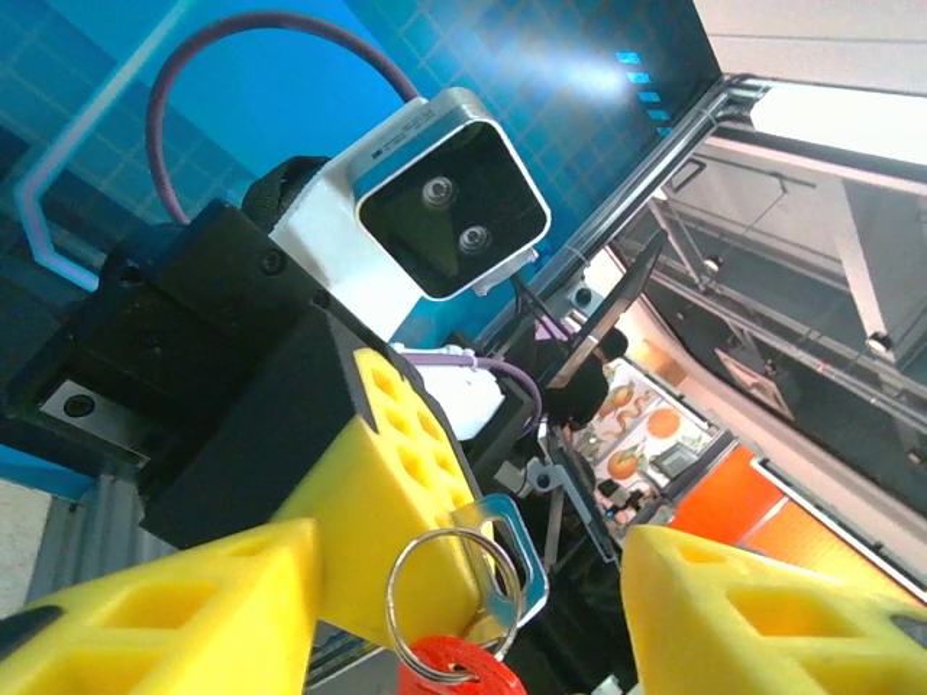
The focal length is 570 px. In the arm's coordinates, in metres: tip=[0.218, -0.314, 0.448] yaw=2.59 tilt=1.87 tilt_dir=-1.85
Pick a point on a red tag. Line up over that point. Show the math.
Red tag: at (442, 652)
Spot straight below the gripper: (440, 587)
Error right in the picture ≈ 0.008 m
Error up in the picture ≈ -0.001 m
Picture right, in the arm's axes = (cos(yaw), sin(yaw)) = (cos(2.59), sin(2.59)) = (-0.852, 0.524)
Picture up, in the arm's axes = (-sin(yaw), cos(yaw)) = (-0.524, -0.852)
Move = error right * picture right + error up * picture up = 0.008 * (-0.852, 0.524) + (-0.001) * (-0.524, -0.852) = (-0.006, 0.005) m
New position = tip + move = (0.218, -0.314) + (-0.006, 0.005) = (0.212, -0.309) m
Distance to move = sqrt((-0.006)^2 + 0.005^2) = 0.008 m
Lined up before moving (within 0.02 m)? 0.008 < 0.02, so yes
